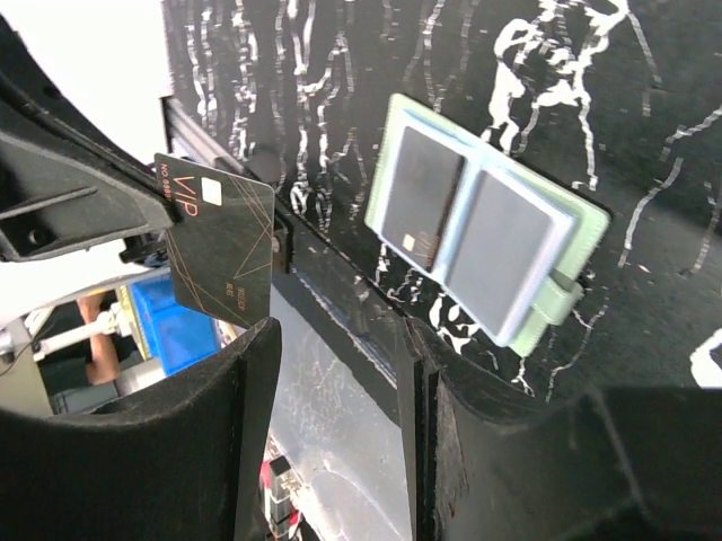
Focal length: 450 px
**The holder at pixel (x=485, y=237) is how far from the camera in centimetres? No need to be exact.**
25 cm.

**distance camera the surface at (x=56, y=377)
[centimetres] No need to be exact.**
142 cm.

**the depth at the surface at (x=113, y=389) in centimetres? No need to be exact.**
251 cm.

**Tell me the distance from the viewpoint to the surface at (x=605, y=171). [centimetres] No need to be exact.**
20 cm.

**Give the 3D distance separating the holder at pixel (x=485, y=237) and the surface at (x=77, y=176). [centimetres] No need to be exact.**
20 cm.

**Need to know the nearer one: the surface at (x=164, y=171) or the surface at (x=631, y=484).**
The surface at (x=631, y=484).

**Estimate the distance from the camera to the surface at (x=261, y=227). [centimetres] No need to be exact.**
18 cm.

**If I'm looking through this camera, how far away is the surface at (x=77, y=176) in centimetres? No need to be exact.**
19 cm.

